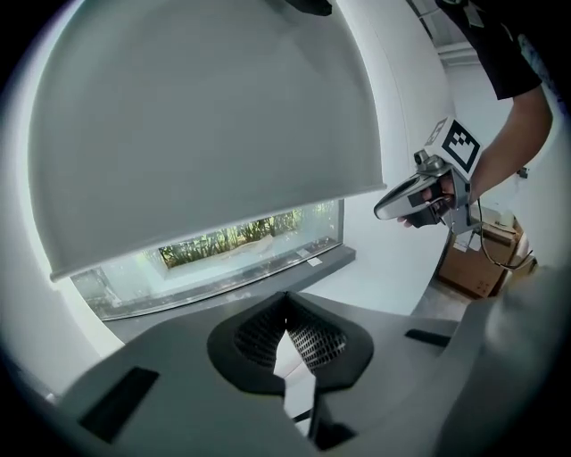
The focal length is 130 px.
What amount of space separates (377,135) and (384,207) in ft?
0.834

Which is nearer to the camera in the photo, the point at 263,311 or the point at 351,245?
the point at 263,311

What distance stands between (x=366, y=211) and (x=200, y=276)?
62.4 cm

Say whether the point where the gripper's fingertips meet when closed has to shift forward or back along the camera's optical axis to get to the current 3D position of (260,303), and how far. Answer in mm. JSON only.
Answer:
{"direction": "back", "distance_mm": 24}

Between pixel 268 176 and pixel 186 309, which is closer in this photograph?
pixel 268 176

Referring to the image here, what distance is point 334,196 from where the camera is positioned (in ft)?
0.904

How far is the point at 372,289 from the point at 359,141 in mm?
430

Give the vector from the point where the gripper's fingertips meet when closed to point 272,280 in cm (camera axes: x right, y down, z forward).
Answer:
(-4.9, 11.6, 29.9)

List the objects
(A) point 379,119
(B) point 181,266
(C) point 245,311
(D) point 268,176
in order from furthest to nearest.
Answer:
(B) point 181,266, (A) point 379,119, (D) point 268,176, (C) point 245,311

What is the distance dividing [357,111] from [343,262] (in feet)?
1.569

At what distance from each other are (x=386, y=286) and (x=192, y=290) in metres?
0.649

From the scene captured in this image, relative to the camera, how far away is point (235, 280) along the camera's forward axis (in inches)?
16.41

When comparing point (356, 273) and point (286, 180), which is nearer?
point (286, 180)

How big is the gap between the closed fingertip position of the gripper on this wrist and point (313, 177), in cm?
20.7

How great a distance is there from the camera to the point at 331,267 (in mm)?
454

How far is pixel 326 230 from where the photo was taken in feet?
1.978

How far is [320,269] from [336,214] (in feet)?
0.841

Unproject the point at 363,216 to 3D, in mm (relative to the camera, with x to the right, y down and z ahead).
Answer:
(287, -41, 455)

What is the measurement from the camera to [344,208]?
1.715 ft

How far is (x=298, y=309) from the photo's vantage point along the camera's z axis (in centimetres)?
8.9

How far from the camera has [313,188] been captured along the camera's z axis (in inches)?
9.95

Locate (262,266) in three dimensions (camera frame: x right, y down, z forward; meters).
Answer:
(-0.083, 0.142, 0.475)

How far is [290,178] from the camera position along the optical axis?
228mm

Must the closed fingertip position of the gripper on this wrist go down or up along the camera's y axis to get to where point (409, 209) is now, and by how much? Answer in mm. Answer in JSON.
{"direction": "up", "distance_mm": 81}

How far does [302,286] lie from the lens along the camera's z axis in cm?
40.6

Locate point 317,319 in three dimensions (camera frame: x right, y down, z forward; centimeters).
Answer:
(1.9, 5.6, 7.2)

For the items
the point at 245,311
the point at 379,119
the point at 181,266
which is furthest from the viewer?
the point at 181,266
